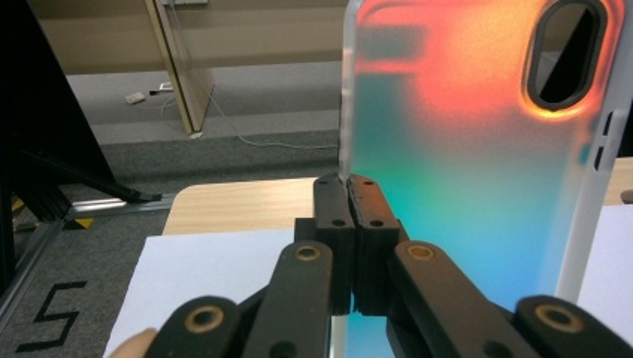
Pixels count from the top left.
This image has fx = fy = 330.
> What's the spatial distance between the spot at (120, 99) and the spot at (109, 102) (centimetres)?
6.0 centimetres
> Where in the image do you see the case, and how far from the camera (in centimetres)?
(465, 149), 15.1 centimetres
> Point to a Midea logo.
I can't answer that: there isn't a Midea logo in the photo.
